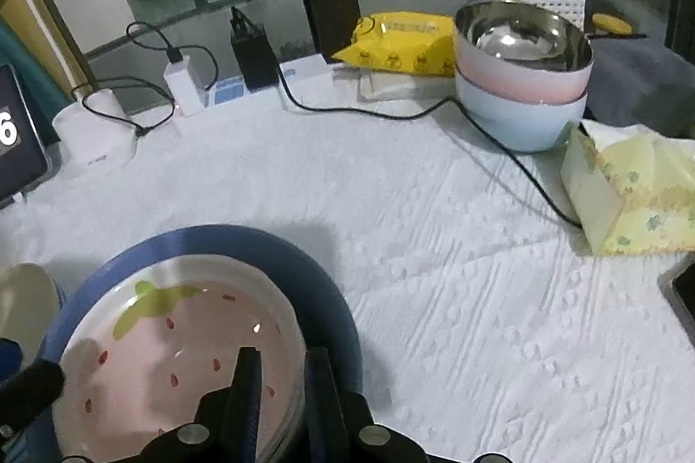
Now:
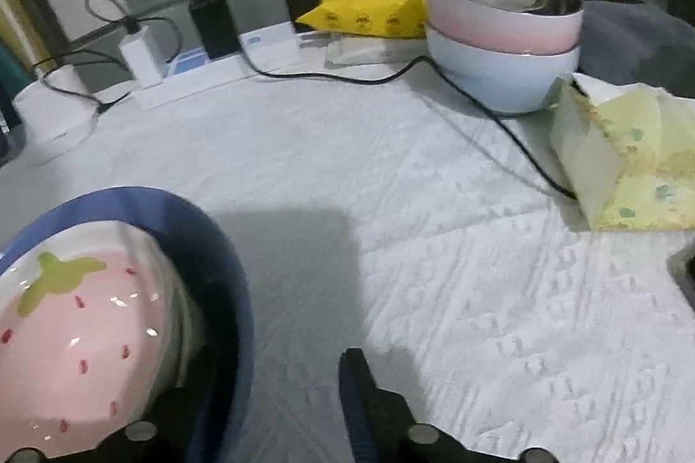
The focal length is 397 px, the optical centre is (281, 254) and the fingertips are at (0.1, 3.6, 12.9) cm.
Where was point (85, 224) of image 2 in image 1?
[182, 256]
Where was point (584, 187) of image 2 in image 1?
[588, 218]
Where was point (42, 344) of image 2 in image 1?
[136, 363]
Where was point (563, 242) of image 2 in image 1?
[571, 265]
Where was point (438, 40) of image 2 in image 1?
[466, 86]
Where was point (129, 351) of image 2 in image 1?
[219, 365]
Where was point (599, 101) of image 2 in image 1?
[603, 145]
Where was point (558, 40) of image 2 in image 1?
[569, 92]
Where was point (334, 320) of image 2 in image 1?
[388, 333]
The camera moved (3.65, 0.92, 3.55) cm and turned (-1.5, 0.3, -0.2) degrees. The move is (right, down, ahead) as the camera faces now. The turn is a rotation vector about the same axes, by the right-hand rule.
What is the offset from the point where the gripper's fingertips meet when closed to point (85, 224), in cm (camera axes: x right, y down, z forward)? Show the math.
Match in image 1: (182, 256)
Lens distortion: too large to triangulate
Depth by eye ≈ 15.6 cm
Right of the camera ≈ -8.4 cm
Down from the camera ≈ -1.3 cm
From the fingertips = (right, down, depth) - fingertips = (-8.4, -1.3, 15.6) - (0.1, 3.6, 12.9) = (-8.5, -4.9, 2.7) cm
Is that point where the fingertips would close? no
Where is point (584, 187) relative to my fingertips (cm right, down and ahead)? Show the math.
Match in image 1: (588, 218)
Lens distortion: too large to triangulate
Depth by eye ≈ 17.3 cm
Right of the camera ≈ 17.1 cm
Down from the camera ≈ -3.8 cm
From the fingertips = (right, down, depth) - fingertips = (17.1, -3.8, 17.3) - (0.1, 3.6, 12.9) = (17.0, -7.4, 4.4) cm
Is that point where the fingertips would close? no
